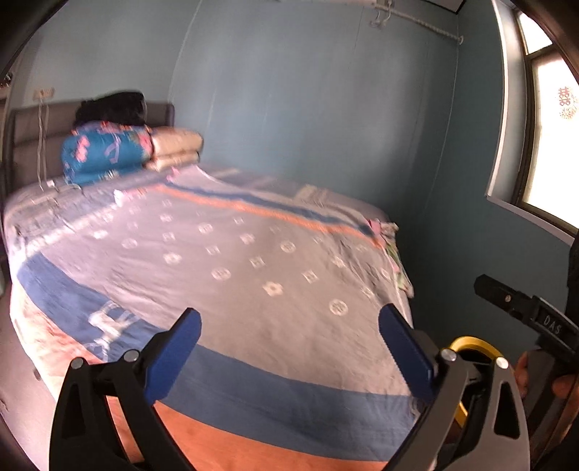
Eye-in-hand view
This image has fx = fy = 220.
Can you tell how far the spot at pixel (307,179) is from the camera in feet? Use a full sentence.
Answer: In this image, the depth of the spot at pixel (307,179) is roughly 5.8ft.
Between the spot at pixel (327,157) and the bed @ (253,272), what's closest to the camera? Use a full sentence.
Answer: Comparing how far the spot at pixel (327,157) and the bed @ (253,272) are from the camera, the nearer is the bed @ (253,272).
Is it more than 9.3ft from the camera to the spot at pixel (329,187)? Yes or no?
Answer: no
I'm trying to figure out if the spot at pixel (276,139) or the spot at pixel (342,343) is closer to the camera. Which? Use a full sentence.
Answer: Of the spot at pixel (276,139) and the spot at pixel (342,343), the shallower in depth is the spot at pixel (342,343).
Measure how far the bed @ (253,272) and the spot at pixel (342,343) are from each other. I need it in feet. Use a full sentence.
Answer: In the real scene, the bed @ (253,272) and the spot at pixel (342,343) are separated by 0.9ft, point to point.
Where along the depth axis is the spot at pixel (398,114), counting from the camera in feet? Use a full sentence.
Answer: The camera depth at the spot at pixel (398,114) is 4.4ft.
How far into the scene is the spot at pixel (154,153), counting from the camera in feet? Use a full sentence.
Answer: The spot at pixel (154,153) appears at a camera distance of 4.4ft.
